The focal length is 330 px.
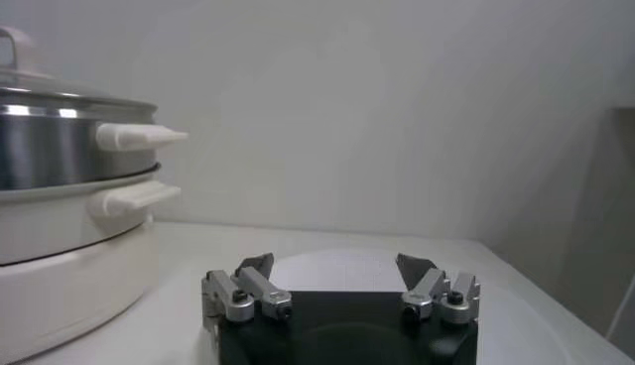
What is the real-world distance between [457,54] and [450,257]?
14.09 inches

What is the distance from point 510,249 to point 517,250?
14 mm

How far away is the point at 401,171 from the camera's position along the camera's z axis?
2.031 feet

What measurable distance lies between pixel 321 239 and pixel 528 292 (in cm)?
32.5

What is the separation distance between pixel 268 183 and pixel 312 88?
198 mm

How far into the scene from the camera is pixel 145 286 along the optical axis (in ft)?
1.192

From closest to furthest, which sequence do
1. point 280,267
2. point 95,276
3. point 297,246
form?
point 95,276, point 280,267, point 297,246

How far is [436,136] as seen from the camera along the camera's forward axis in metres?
0.605

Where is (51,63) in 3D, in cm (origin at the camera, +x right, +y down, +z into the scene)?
(-52.2, -23.2, 62.3)

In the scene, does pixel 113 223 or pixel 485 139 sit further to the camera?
pixel 485 139

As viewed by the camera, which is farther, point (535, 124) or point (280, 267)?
point (535, 124)

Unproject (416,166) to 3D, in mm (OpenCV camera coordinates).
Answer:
(180, -34, 617)

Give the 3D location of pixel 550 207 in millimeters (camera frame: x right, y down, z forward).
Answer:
(443, 46, 623)

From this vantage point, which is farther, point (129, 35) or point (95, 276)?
point (129, 35)

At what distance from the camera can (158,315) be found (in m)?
0.342

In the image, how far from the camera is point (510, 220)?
63.1 cm

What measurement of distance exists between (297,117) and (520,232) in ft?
1.607

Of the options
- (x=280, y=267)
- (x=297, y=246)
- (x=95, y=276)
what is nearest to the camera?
(x=95, y=276)

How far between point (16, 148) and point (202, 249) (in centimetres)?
32.2

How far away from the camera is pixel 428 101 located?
1.950 feet

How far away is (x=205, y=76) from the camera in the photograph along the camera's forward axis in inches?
24.00

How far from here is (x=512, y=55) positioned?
0.574m

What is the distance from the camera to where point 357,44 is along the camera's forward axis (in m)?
0.582
